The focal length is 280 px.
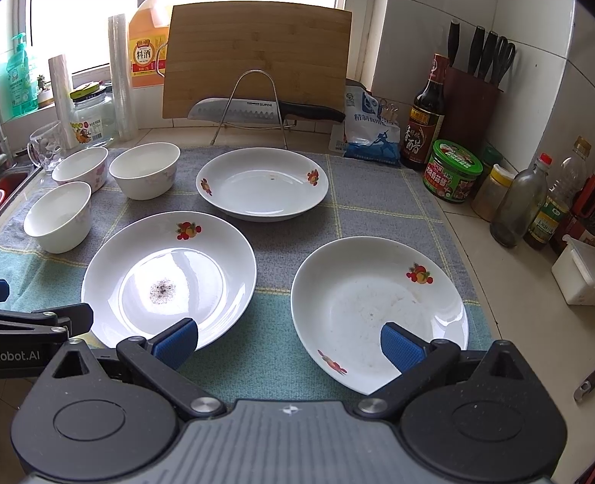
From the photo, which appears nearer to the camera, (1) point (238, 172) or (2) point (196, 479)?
(2) point (196, 479)

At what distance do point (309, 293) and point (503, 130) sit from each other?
18.60 inches

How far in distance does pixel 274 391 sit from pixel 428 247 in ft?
0.850

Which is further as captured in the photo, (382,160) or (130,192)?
(382,160)

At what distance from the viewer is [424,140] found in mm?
453

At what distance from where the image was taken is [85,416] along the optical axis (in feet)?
0.126

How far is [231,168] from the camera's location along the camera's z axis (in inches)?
15.58

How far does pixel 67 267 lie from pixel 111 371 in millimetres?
281

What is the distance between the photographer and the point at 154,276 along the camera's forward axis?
25.8 cm

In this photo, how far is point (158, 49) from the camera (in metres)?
0.390

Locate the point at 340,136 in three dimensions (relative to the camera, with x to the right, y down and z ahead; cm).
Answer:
(8.1, -19.9, 50.5)

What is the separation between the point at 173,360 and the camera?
3.85 inches

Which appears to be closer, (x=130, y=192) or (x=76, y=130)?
(x=130, y=192)

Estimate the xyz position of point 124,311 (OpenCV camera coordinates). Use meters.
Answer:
(-0.162, 0.062, 0.225)

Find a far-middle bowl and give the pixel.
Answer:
(145, 170)

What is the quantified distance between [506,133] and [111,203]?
661 millimetres

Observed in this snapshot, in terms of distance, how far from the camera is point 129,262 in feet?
0.854

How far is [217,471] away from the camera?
1.33 inches
